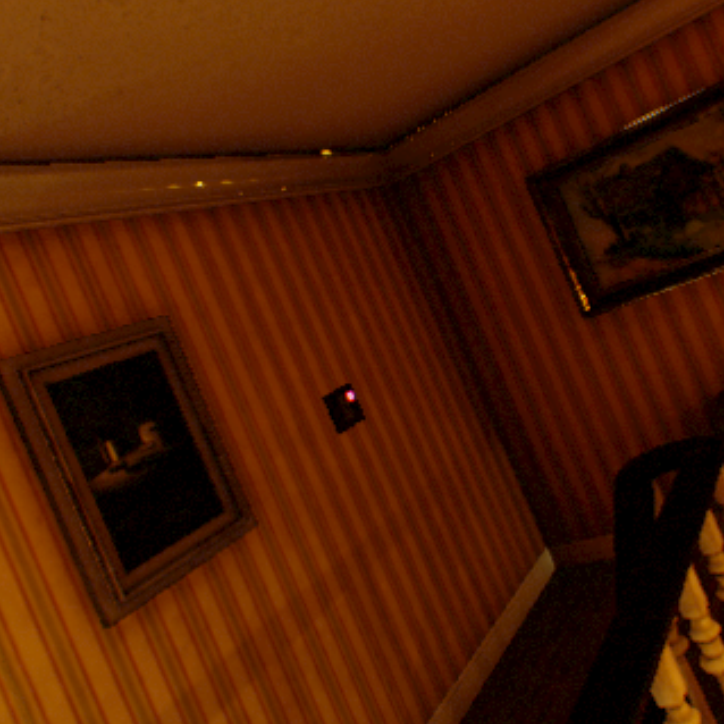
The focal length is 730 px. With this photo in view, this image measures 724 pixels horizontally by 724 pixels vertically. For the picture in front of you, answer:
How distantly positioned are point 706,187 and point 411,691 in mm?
3163

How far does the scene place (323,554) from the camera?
3.62 metres

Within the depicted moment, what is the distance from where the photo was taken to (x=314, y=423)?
3.83 m

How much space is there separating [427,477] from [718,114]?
269 centimetres

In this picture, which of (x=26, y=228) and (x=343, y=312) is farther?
(x=343, y=312)

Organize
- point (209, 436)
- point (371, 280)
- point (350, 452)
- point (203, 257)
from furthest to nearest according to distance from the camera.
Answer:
point (371, 280) > point (350, 452) > point (203, 257) > point (209, 436)

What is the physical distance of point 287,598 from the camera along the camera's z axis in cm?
339

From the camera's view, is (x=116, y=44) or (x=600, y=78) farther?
(x=600, y=78)

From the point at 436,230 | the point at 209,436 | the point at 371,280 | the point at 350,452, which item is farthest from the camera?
the point at 436,230

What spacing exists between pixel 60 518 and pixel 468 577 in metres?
2.49

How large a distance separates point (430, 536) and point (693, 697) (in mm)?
2038

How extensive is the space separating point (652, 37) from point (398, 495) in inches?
117

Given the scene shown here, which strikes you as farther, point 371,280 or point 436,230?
point 436,230

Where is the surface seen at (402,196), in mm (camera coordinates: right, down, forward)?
(307, -1192, 5078)

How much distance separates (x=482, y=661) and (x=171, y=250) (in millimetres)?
2845

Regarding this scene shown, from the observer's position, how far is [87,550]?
2757mm

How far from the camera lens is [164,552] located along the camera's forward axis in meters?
2.97

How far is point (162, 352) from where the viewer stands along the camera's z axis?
10.6ft

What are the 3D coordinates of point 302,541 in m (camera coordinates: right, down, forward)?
(-0.25, 0.82, 3.55)

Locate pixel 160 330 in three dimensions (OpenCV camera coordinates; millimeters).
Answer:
(-836, -151, 3206)

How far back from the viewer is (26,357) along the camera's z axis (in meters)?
2.79

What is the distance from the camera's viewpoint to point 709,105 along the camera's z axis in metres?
3.78

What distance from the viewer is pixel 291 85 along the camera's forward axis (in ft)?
10.3
